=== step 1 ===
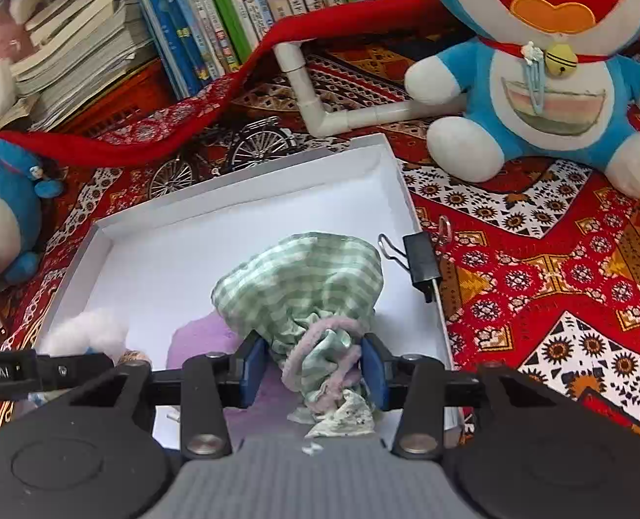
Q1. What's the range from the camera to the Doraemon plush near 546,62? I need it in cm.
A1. About 17.0 cm.

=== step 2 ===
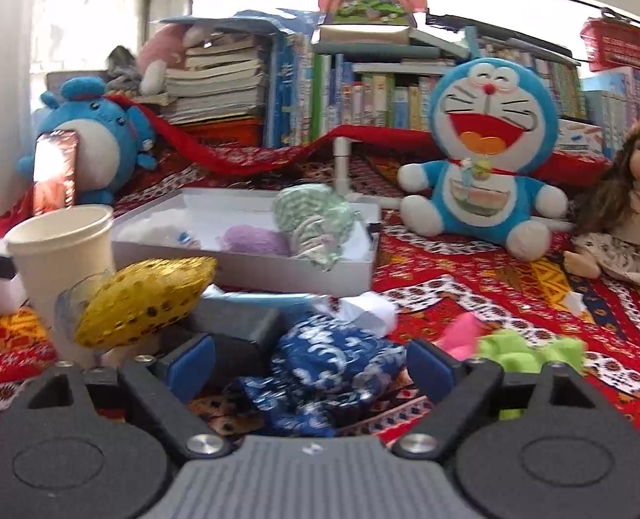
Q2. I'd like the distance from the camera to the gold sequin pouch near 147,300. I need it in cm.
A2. About 16.8 cm.

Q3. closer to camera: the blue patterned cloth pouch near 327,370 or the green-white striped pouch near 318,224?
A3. The blue patterned cloth pouch.

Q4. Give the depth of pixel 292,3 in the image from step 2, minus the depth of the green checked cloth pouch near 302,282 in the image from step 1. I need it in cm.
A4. 57.5 cm.

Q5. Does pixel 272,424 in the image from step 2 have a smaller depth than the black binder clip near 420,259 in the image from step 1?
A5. Yes.

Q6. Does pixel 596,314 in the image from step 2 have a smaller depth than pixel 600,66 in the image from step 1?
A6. No.

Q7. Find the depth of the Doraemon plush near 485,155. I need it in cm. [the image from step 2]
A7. About 38.6 cm.

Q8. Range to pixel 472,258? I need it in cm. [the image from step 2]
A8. About 38.3 cm.

